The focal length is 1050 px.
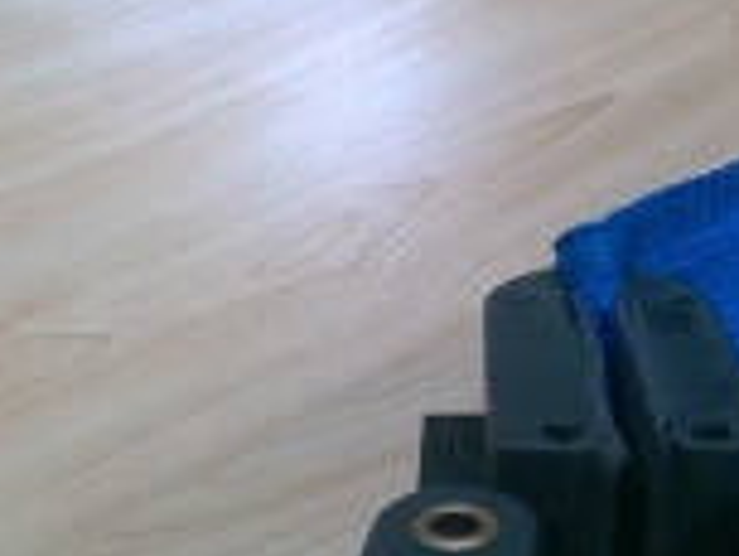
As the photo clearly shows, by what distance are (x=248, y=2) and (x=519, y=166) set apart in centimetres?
12.1

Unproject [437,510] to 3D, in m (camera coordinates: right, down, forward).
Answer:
(0.005, 0.016, 0.072)

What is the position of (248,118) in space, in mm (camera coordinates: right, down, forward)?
(-35, -47, 318)

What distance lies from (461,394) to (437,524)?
0.175 m

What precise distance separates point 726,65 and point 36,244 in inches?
8.71

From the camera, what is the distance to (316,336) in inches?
10.12

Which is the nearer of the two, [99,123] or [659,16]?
[99,123]

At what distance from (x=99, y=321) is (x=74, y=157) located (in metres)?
0.065

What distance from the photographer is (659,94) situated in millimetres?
327

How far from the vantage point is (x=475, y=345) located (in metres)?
0.254

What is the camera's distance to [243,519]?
0.221m

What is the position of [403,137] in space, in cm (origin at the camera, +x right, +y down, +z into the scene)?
(1.1, -4.1, 31.2)

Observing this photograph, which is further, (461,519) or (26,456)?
(26,456)

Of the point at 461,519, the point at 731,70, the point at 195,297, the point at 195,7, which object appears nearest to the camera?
the point at 461,519

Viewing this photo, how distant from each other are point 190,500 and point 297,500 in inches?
0.87

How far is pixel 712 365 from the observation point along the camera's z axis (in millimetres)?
85

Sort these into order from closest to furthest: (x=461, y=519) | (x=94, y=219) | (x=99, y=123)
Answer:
1. (x=461, y=519)
2. (x=94, y=219)
3. (x=99, y=123)

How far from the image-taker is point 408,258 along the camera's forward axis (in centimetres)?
27.6

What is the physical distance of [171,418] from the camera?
240 mm

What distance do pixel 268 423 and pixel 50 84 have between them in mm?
148

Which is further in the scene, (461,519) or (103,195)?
(103,195)

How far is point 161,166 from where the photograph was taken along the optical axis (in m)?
0.302

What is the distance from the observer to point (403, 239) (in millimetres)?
281
